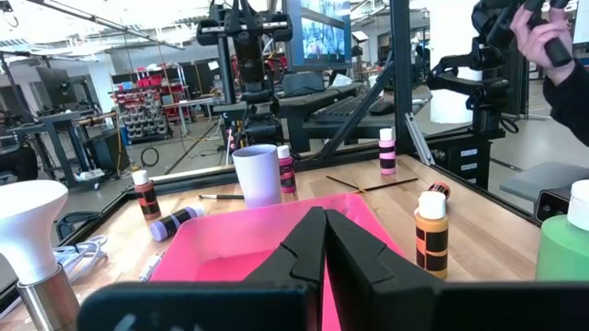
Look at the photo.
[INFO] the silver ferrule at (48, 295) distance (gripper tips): 0.35 metres.
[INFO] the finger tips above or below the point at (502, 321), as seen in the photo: Above.
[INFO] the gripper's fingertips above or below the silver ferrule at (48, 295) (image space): Above.
